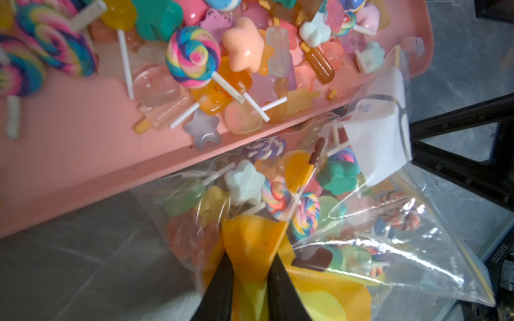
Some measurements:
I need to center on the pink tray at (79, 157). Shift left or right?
Left.

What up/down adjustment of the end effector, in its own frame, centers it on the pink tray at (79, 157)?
Shift 4.9 cm up.

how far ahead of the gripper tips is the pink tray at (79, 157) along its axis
Still 1.5 cm.

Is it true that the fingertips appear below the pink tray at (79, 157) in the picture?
Yes.

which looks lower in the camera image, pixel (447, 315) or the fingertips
In the camera image, pixel (447, 315) appears lower than the fingertips.

